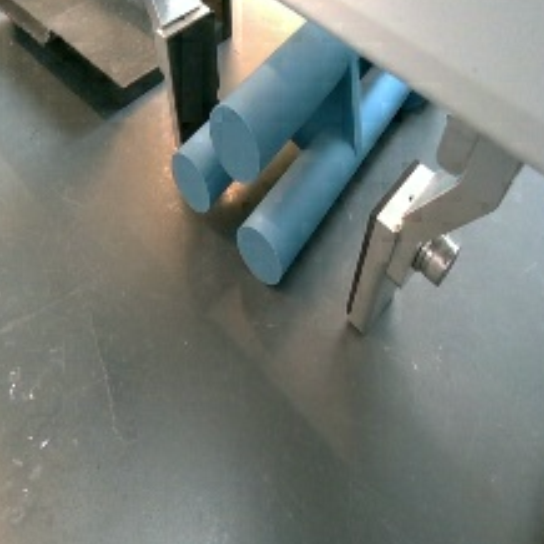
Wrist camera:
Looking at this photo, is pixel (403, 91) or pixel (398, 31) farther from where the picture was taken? Pixel (403, 91) is the more distant one.
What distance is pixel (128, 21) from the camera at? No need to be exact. The camera is 224mm from pixel (128, 21).
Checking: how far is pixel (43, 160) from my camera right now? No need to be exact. I'd say 170mm.
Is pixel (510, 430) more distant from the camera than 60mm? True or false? True.
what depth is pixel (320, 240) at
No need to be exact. Depth: 150mm.
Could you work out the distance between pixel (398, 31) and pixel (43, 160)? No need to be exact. About 161mm, straight-line.
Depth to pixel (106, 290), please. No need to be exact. Its depth is about 136mm.
